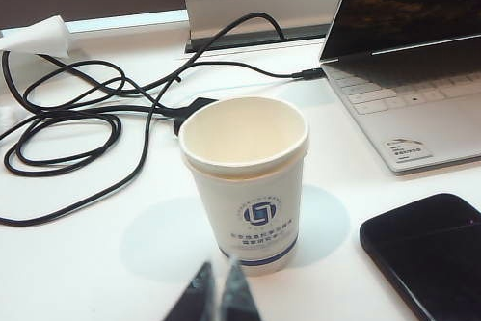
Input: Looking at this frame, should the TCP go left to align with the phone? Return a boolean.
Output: false
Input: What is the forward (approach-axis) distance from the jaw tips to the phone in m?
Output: 0.116 meters
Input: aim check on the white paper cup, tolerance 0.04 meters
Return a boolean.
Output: false
